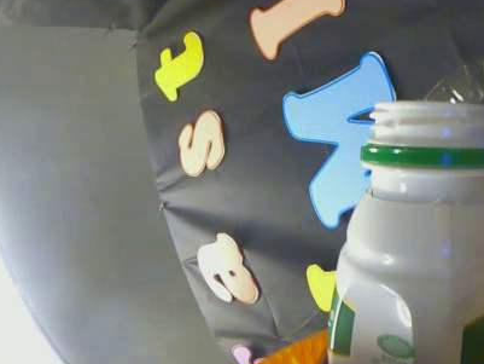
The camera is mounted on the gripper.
Identify the one closer to the camera: the bottle seen at [426, 322] or the surface at [119, 104]. Answer: bottle seen at [426, 322]
Estimate the camera's range to the surface at [176, 269]. I need it in inches. Answer: 55.7
Tell me the distance between the surface at [292, 265] and the bottle seen at [426, 322]. I need it in inches. Answer: 37.1
Depth to the surface at [379, 347], please. I need it in inches. Answer: 3.4
How far from the surface at [379, 347] is the surface at [283, 39]? I need it in inches. Answer: 38.8
